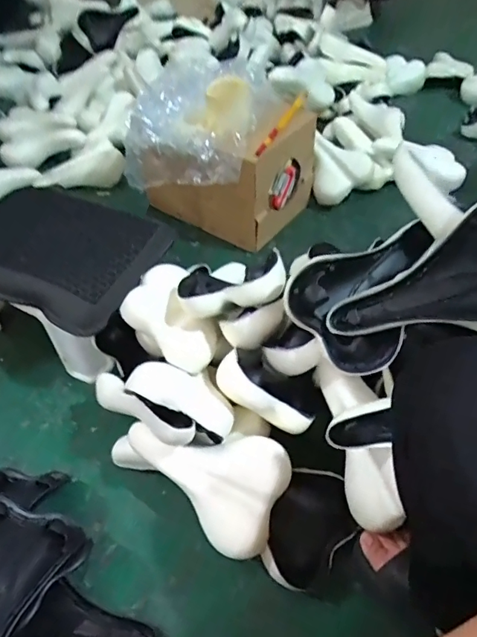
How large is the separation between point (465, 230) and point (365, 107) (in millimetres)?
918

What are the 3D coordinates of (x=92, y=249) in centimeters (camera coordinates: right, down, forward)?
(-24.8, -11.7, 79.9)

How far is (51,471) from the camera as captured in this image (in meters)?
0.775

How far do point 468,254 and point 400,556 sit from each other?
15.35 inches

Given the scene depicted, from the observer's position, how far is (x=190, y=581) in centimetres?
65.4

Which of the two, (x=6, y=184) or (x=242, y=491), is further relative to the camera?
(x=6, y=184)

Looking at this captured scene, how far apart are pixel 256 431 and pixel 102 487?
268mm

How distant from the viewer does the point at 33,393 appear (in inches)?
34.05

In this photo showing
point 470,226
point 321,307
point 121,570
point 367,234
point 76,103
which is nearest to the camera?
point 470,226

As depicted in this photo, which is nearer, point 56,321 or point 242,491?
point 242,491

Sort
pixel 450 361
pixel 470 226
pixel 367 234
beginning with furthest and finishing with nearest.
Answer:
pixel 367 234, pixel 470 226, pixel 450 361

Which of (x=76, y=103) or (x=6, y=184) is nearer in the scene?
(x=6, y=184)

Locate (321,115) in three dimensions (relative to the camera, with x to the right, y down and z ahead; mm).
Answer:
(258, -629, 1458)

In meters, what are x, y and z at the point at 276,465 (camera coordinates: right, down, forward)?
(0.052, 0.198, 0.631)

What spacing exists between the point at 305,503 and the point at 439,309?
33.4 cm

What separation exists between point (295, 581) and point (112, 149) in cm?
111.1

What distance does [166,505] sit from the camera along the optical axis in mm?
730

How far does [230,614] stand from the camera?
24.67 inches

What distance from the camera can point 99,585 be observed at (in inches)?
25.74

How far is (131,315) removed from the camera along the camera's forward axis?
27.46 inches

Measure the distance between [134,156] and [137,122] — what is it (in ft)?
0.233

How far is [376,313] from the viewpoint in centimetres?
59.0

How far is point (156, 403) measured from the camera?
0.636 m
